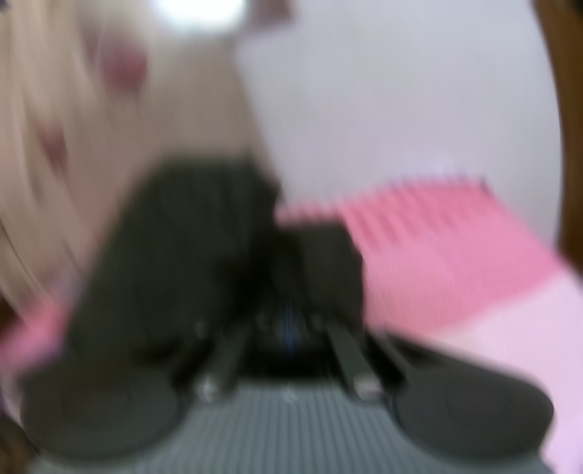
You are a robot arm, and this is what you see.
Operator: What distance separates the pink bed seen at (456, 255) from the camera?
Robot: 23.2 centimeters
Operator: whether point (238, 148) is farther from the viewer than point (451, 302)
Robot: Yes
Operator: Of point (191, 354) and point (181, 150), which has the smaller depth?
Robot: Point (191, 354)
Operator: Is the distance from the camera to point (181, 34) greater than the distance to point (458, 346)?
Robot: Yes
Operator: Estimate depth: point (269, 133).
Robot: 42.5 centimeters
